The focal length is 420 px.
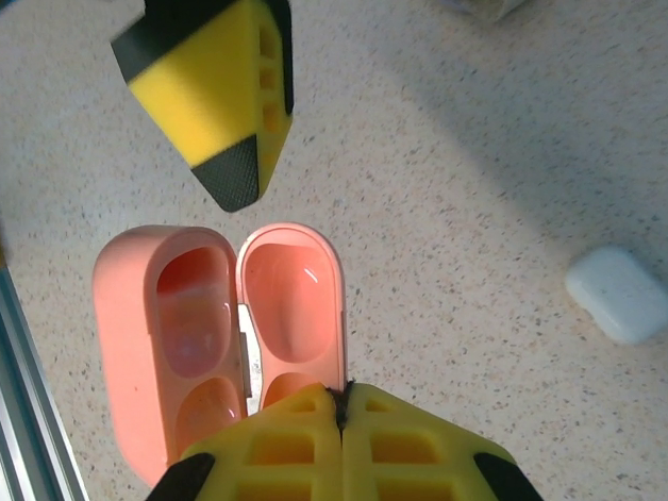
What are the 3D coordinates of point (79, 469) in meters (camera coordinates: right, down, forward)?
(-0.195, 0.168, 0.316)

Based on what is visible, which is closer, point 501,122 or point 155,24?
point 155,24

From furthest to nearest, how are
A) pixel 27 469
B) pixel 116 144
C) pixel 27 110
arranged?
1. pixel 27 110
2. pixel 116 144
3. pixel 27 469

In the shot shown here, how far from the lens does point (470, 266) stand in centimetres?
29.4

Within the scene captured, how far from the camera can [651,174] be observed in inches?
11.19

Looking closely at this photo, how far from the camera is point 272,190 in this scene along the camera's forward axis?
345 mm

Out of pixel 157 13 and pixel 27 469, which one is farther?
pixel 27 469

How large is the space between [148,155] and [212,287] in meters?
0.345

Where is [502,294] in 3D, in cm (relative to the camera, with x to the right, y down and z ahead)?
(11.6, 3.0, 28.4)

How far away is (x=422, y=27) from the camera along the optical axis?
0.357m

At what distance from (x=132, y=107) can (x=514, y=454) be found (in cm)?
43.4

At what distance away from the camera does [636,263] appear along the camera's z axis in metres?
0.254

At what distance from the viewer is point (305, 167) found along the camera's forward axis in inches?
13.56

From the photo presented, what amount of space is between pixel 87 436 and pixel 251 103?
319mm

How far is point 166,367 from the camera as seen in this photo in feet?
0.257

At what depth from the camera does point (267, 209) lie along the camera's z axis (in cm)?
34.1

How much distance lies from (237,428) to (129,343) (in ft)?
0.091
